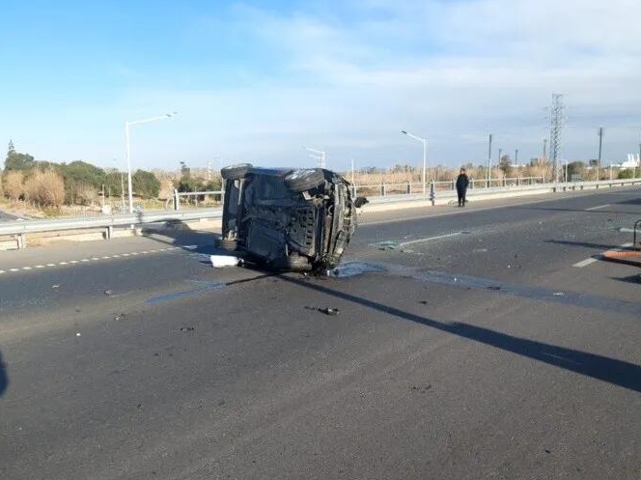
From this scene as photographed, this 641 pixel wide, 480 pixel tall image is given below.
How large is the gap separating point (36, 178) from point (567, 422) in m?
47.2

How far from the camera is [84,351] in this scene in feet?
22.1

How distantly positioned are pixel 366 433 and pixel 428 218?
2131cm

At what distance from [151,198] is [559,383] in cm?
5032

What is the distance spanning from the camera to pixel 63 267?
13029mm

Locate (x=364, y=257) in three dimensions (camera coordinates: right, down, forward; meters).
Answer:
(0.98, 0.39, 13.64)

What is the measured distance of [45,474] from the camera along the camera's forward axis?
13.1 ft

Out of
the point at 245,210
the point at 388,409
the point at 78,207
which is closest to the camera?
the point at 388,409

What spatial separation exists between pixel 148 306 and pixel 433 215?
19640 millimetres

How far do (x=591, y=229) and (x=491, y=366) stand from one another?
1525cm

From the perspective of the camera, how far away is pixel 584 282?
33.9ft

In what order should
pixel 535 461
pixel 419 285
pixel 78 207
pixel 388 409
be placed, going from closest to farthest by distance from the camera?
1. pixel 535 461
2. pixel 388 409
3. pixel 419 285
4. pixel 78 207

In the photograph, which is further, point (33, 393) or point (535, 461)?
point (33, 393)

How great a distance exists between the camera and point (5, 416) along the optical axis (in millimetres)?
4952

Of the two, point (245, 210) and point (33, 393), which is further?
point (245, 210)

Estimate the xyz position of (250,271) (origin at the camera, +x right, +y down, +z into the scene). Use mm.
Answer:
(-1344, 612, 11875)

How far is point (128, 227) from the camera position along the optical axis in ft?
67.0

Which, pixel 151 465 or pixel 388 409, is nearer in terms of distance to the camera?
pixel 151 465

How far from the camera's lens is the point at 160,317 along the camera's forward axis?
8255mm

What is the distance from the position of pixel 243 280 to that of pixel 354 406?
6173mm

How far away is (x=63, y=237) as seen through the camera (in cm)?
1956

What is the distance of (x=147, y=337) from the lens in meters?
7.26

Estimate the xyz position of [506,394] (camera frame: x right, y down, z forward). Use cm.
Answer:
(159, 132, 523)
